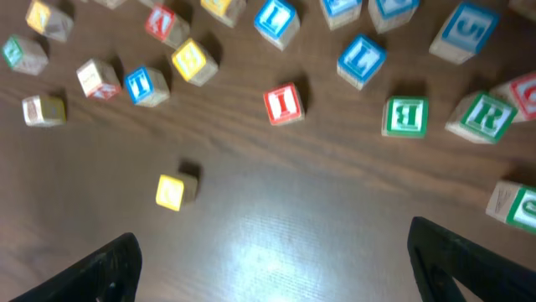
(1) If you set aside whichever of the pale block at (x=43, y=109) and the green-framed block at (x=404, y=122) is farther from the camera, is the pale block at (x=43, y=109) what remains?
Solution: no
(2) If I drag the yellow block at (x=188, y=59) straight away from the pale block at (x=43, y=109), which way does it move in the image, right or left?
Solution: right
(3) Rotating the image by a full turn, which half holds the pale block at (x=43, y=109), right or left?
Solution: left
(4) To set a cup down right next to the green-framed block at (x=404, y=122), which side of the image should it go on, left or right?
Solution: right
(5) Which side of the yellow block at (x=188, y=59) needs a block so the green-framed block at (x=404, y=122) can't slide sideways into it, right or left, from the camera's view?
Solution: right
